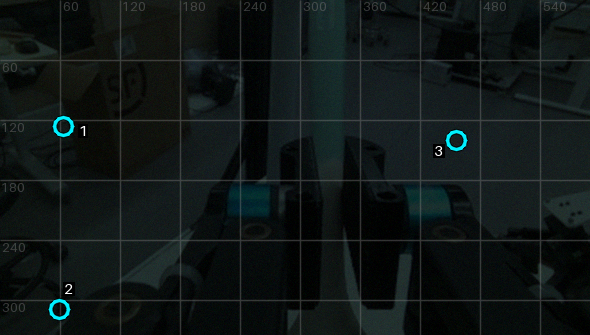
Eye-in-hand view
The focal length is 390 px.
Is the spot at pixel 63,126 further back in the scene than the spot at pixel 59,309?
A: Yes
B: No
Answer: A: Yes
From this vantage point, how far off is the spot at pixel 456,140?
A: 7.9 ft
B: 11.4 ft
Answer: A: 7.9 ft
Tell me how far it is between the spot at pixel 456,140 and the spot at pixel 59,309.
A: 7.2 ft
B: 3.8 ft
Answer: A: 7.2 ft
